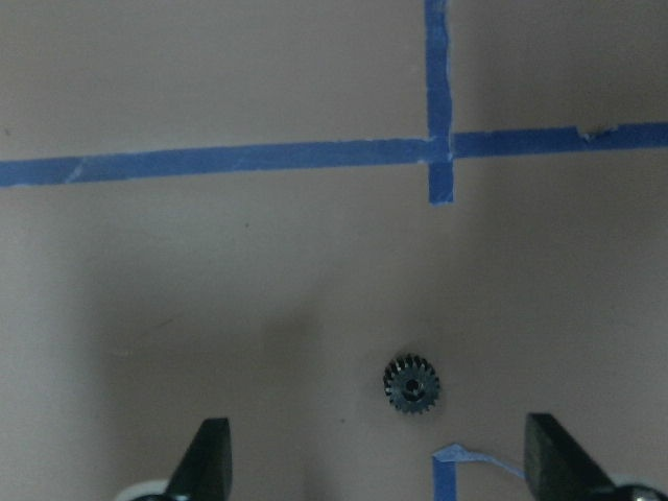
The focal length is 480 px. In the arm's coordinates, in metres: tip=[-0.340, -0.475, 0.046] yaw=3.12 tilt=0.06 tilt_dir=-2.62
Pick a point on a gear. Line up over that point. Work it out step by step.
Gear: at (411, 381)
Where the gripper would land: (362, 384)
Offset right in the image ~ 0.019 m
Offset up in the image ~ 0.002 m
Image right, in the arm's axes = (cos(yaw), sin(yaw)) = (cos(3.12), sin(3.12)) = (-1.000, 0.022)
Image up, in the arm's axes = (-sin(yaw), cos(yaw)) = (-0.022, -1.000)
Move = offset right * image right + offset up * image up = 0.019 * (-1.000, 0.022) + 0.002 * (-0.022, -1.000) = (-0.019, -0.002) m
Target = tip + move = (-0.340, -0.475) + (-0.019, -0.002) = (-0.359, -0.477) m
Length of the move = sqrt((-0.019)**2 + (-0.002)**2) = 0.019 m
Lined up before moving (within 0.02 m)? 0.019 < 0.02, so yes
